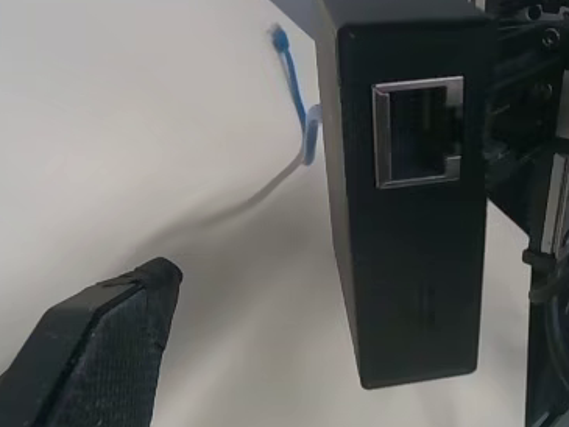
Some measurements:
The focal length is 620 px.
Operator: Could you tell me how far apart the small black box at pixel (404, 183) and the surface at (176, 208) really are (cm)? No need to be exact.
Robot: 20 cm
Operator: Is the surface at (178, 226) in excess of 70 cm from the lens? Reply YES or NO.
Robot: NO
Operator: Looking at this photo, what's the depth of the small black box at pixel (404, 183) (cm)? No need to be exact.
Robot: 10 cm
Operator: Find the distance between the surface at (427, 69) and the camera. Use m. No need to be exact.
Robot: 0.10 m
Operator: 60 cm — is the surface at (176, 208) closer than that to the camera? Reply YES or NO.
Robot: YES
